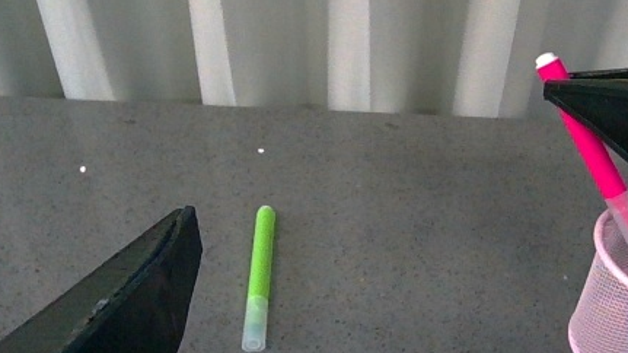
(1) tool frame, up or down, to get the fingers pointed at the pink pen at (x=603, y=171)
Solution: down
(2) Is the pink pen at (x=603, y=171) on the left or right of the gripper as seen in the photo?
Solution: right
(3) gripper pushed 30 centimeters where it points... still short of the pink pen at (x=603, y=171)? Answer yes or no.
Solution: no
